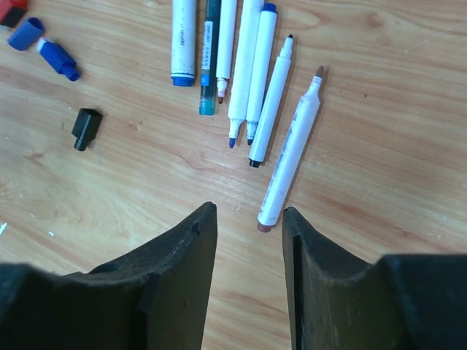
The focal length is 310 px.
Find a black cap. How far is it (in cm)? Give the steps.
Position in the image: (87, 125)
Edge pixels: (78, 149), (92, 109)
Size in the image = √((92 - 78)² + (149 - 109)²) = 42 px
Real size ≈ 3.4 cm
Depth = focal length × real size / size in the image = 310 × 3.4 / 42 = 25.1 cm
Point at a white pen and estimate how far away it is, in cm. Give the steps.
Position in the image: (303, 118)
Edge pixels: (263, 231), (322, 66)
Size in the image = √((322 - 263)² + (231 - 66)²) = 175 px
Real size ≈ 11.2 cm
Depth = focal length × real size / size in the image = 310 × 11.2 / 175 = 19.8 cm
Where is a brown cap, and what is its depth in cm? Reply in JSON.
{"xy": [265, 229], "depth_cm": 21.3}
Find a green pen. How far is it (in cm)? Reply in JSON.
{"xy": [205, 111], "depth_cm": 21.1}
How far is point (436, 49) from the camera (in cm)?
17.1
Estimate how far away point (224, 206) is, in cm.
22.8
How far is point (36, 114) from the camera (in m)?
0.269
